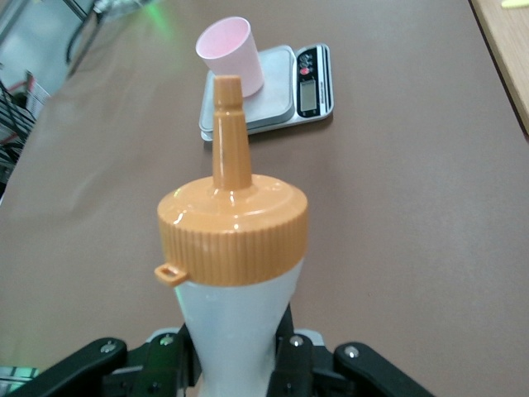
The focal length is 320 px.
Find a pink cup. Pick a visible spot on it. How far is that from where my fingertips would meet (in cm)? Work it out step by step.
Where the fingertips would meet: at (245, 316), depth ≈ 16.4 cm
Pink cup: at (230, 59), depth ≈ 39.7 cm
Ahead = object depth − fingertip depth = 39.7 − 16.4 = 23.3 cm
Right of the fingertips ≈ -3.4 cm
Down from the fingertips ≈ -23.4 cm
Total distance = √(ahead² + right² + down²) = √(23.3² + (-3.4)² + (-23.4)²) = 33.2 cm
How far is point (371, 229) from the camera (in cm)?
35.6
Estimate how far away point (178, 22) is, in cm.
71.7
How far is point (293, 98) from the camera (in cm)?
45.6
